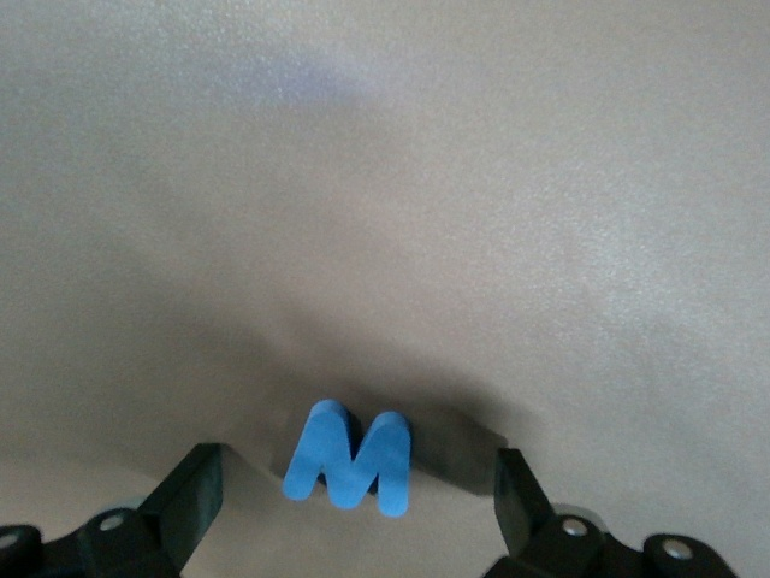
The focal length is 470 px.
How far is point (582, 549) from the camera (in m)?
0.10
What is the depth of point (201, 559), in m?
0.15
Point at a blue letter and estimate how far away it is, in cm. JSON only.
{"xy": [321, 452], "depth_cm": 13.7}
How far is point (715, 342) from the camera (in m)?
0.14
